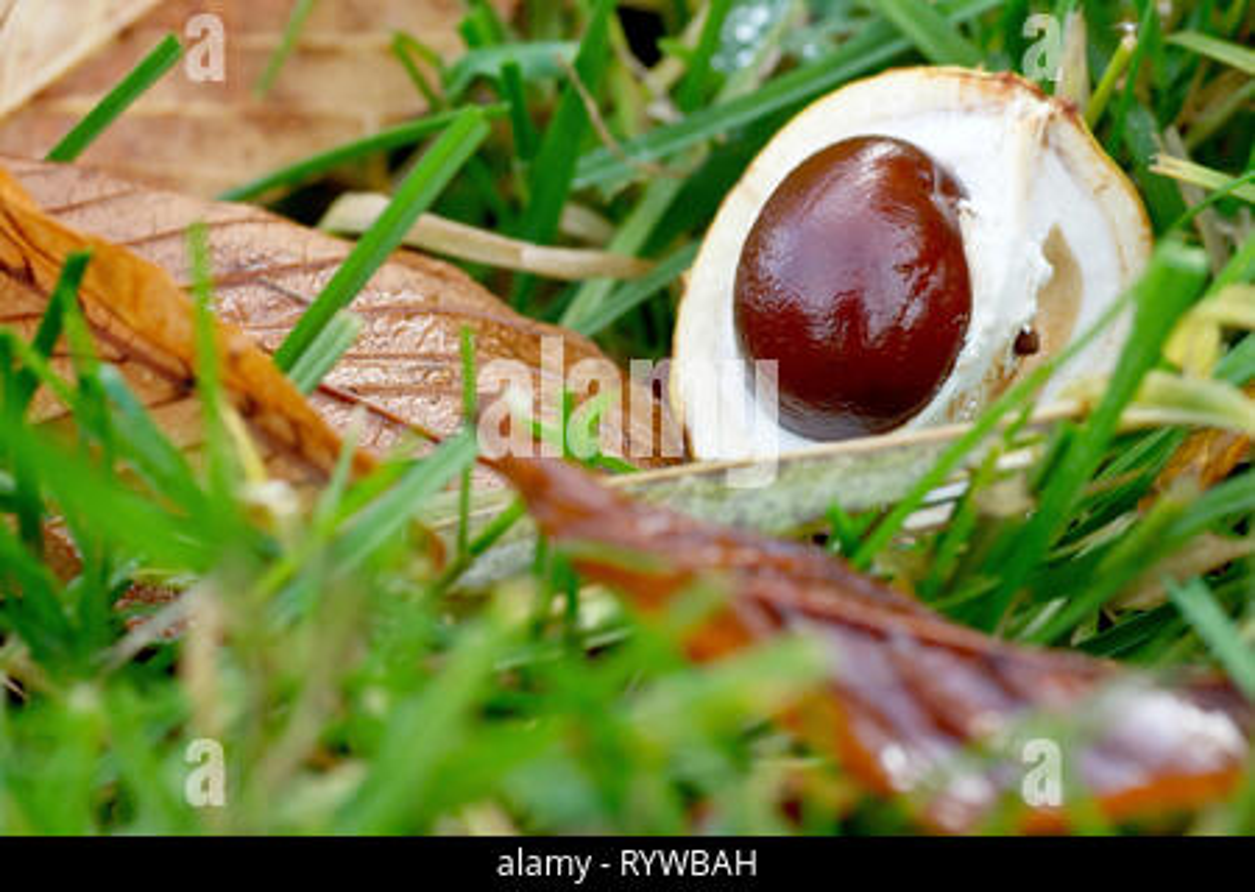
Prompt: Determine the distance from the horse chestnut seed located at (857, 288) to the blade of green grass in foreground located at (1100, 427).
Response: Around 4.4 cm.

Prompt: What does the horse chestnut seed measure across?
Response: It measures about 2.4 cm.

Prompt: How wide is the pale inner husk where the fingers would close on it?
Response: About 3.6 cm across.

Prompt: length the pale inner husk please
Response: close to 5.3 cm

Prompt: For this image, determine the depth of the pale inner husk.
Response: Somewhere near 24.2 cm.

